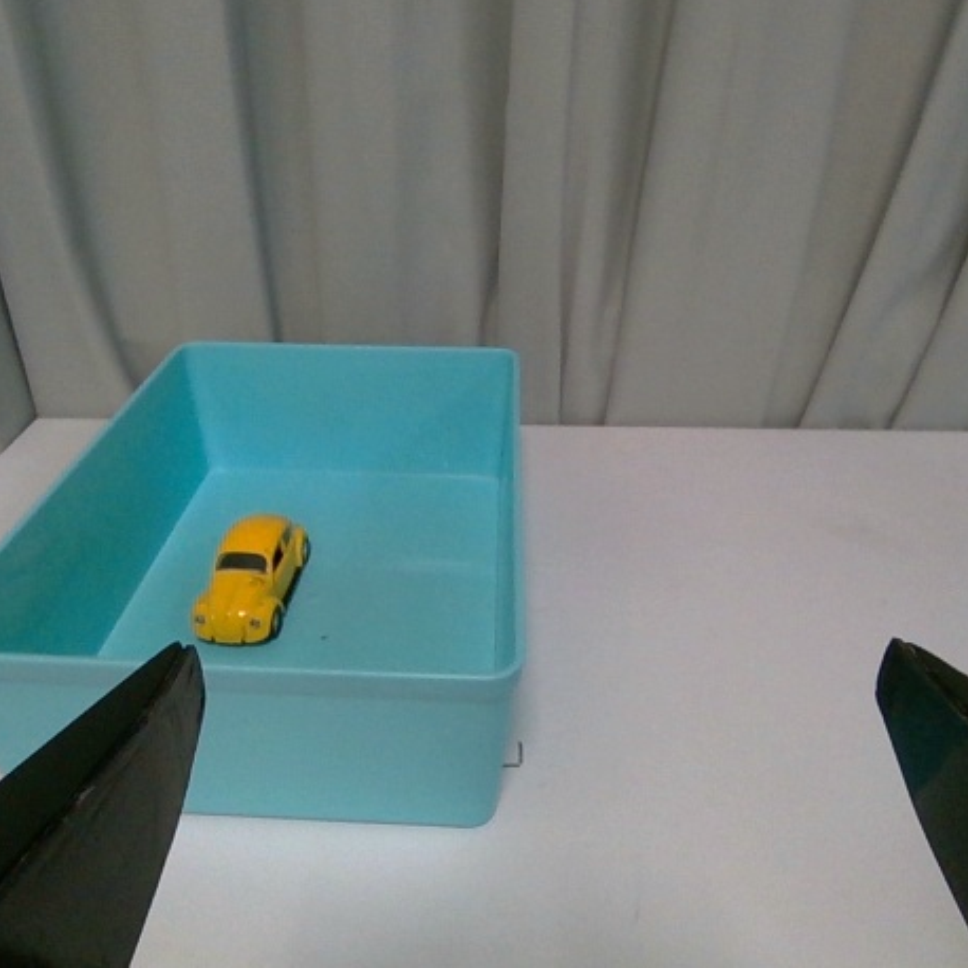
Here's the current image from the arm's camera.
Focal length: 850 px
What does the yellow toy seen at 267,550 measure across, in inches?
roughly 1.7 inches
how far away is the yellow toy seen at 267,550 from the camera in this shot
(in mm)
roughly 466 millimeters
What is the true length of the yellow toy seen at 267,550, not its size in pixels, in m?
roughly 0.079 meters
